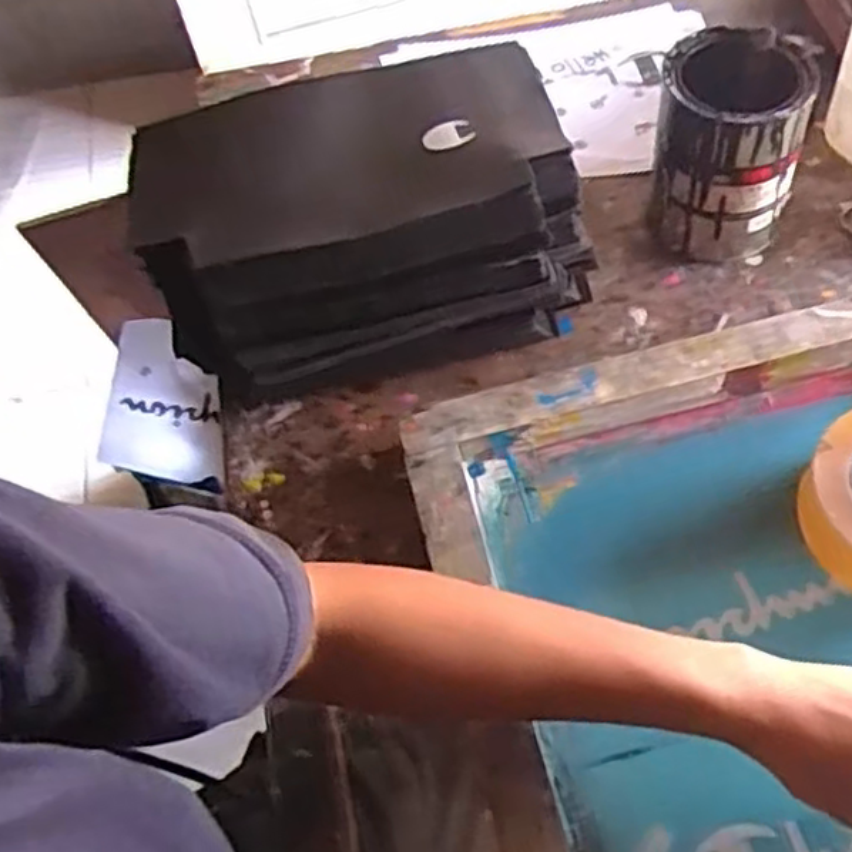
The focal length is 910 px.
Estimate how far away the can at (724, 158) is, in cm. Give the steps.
Edges: (746, 27), (720, 262)
True span ≈ 18.8 cm
Span in the image = √((746 − 720)² + (262 − 27)²) = 236 px
Distance from the camera = focal length × true span / span in the image = 910 × 18.8 / 236 = 72.5 cm
